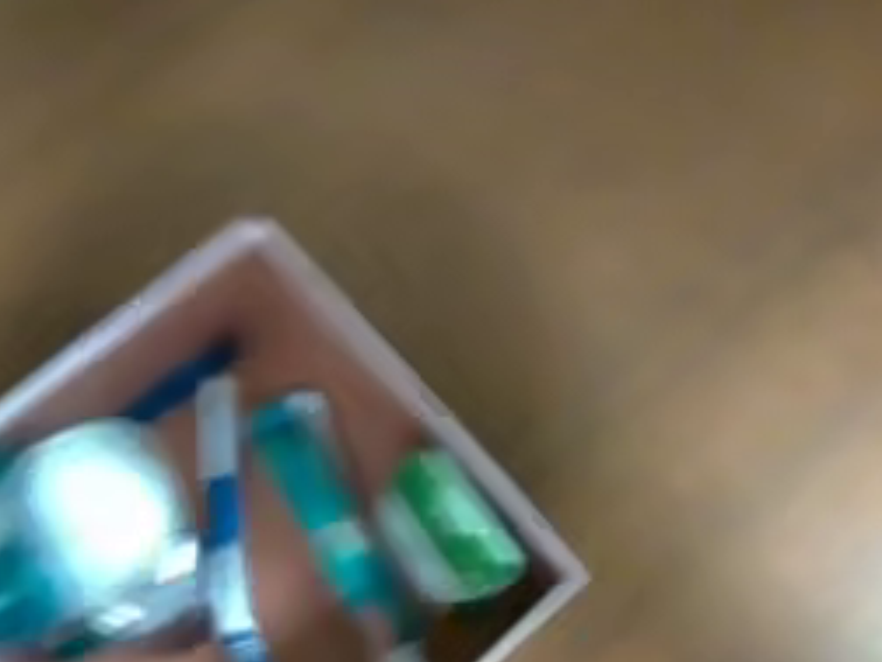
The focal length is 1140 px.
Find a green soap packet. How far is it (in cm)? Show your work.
Location: (460, 555)
Edge pixels: (397, 471), (488, 596)
Apparent span = sqrt((488 - 397)^2 + (596 - 471)^2) = 155 px
Physical span ≈ 5.7 cm
Distance from the camera = focal length * physical span / apparent span = 1140 * 5.7 / 155 = 41.9 cm
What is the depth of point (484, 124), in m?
0.58
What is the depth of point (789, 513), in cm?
51.2
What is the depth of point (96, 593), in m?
0.39
